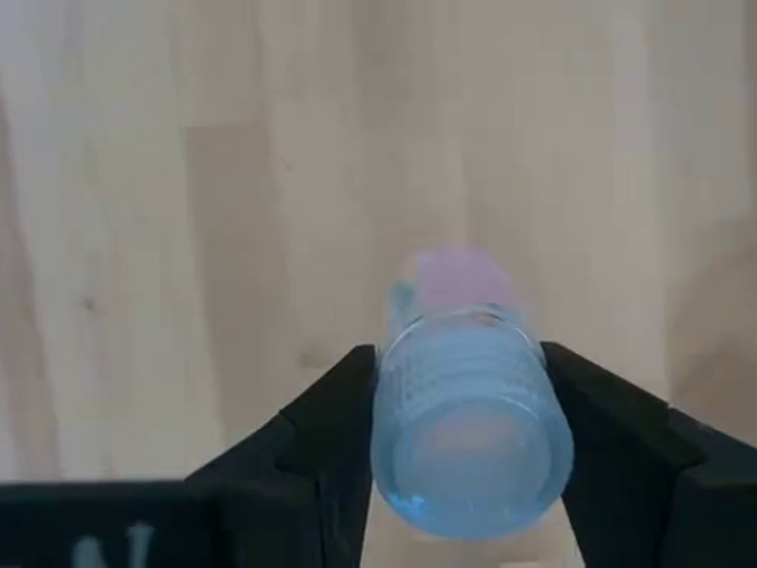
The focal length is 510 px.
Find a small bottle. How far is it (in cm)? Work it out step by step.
Location: (472, 436)
Edges: (377, 388), (556, 400)
Span in the image = √((556 − 377)² + (400 − 388)²) = 179 px
Actual span ≈ 2.9 cm
Depth = focal length × actual span ÷ span in the image = 510 × 2.9 ÷ 179 = 8.3 cm
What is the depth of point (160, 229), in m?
0.27
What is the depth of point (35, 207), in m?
0.27
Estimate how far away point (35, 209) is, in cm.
27.4
